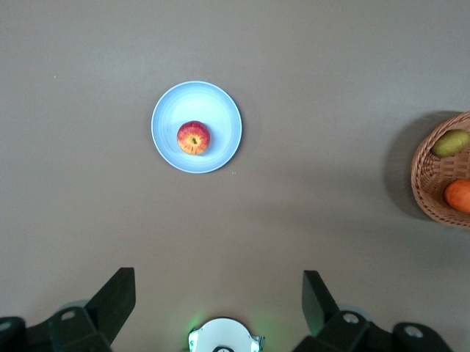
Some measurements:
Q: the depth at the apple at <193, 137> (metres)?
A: 0.589 metres
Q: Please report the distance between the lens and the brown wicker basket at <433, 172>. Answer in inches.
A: 24.4 inches
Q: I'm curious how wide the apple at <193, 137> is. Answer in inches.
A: 2.7 inches
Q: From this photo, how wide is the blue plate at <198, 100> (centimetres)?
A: 19.8 centimetres
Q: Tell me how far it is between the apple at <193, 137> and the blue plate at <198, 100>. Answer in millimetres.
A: 95 millimetres
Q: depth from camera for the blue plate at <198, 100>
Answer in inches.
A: 24.7 inches
